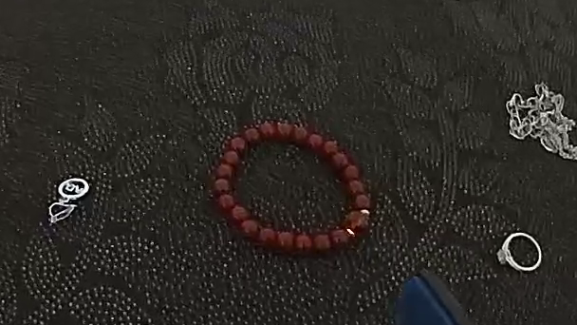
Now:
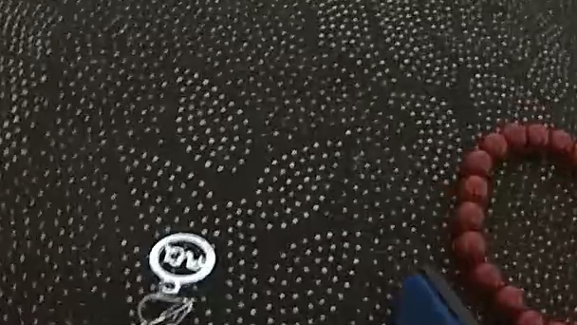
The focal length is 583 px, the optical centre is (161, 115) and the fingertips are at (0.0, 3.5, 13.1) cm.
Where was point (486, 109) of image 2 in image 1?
[259, 116]
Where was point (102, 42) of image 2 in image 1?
[48, 82]
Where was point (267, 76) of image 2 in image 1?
[131, 100]
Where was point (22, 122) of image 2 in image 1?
[7, 127]
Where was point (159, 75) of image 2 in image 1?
[77, 99]
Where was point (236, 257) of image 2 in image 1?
[100, 190]
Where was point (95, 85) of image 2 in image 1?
[45, 105]
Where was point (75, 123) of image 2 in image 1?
[34, 126]
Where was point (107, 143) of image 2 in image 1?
[48, 135]
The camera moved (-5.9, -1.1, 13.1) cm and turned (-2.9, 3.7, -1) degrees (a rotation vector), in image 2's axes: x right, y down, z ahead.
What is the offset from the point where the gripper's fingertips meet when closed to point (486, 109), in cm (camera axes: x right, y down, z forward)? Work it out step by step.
In image 1: (259, 116)
Lens distortion: too large to triangulate
Depth ≈ 13.9 cm
Right of the camera ≈ 8.7 cm
Down from the camera ≈ -0.2 cm
Offset = (right, down, depth) − fingertips = (8.7, -0.2, 13.9) − (0.0, 3.5, 13.1) = (8.7, -3.7, 0.8) cm
Is that point where the fingertips would close? no
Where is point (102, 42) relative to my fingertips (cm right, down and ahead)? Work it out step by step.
In image 1: (48, 82)
Lens distortion: small
Without the rotation = (48, 82) rotated by (2.9, -3.7, 1) degrees = (9, 49)
Shift in x = 9 − 102 = -93 px
Pixels from centre = 9 − 161 = -152 px
Depth = (focal length × move right − pixels from centre × move ahead) / shift = (583 × (-5.9) − (-152) × 13.1) / (-93) = (-3439.7 − (-1991.2)) / (-93) = -1448.5 / (-93) = 15.6 cm
Right of the camera = (x − centre x) × depth / focal length = (102 − 161) × 15.6 / 583 = -1.6 cm
Down from the camera = (y − centre y) × depth / focal length = (42 − 115) × 15.6 / 583 = -2.0 cm
Offset = (right, down, depth) − fingertips = (-1.6, -2.0, 15.6) − (0.0, 3.5, 13.1) = (-1.6, -5.5, 2.5) cm
Is that point where the fingertips would close? no
